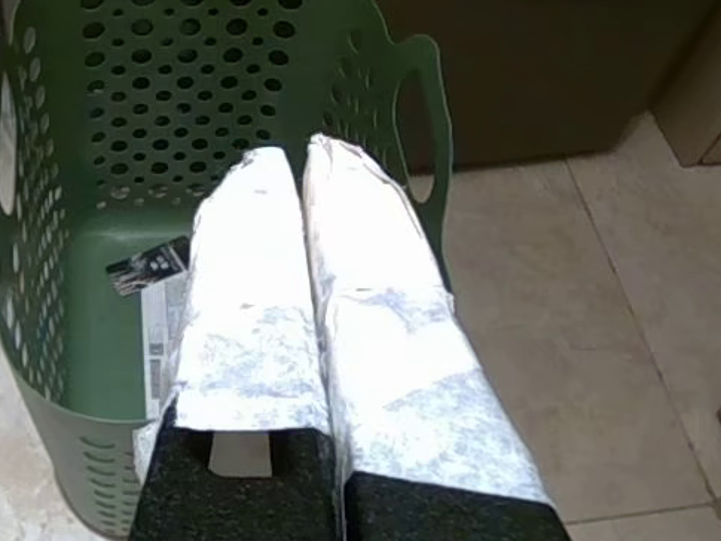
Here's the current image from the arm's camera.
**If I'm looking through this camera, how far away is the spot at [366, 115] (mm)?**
736 millimetres

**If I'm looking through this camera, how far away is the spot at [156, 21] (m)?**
0.757 metres

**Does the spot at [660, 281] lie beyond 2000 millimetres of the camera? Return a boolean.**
False

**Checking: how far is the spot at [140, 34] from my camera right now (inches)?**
30.0 inches

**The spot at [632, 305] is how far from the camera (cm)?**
100.8 centimetres

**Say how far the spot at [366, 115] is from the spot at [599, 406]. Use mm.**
384 millimetres

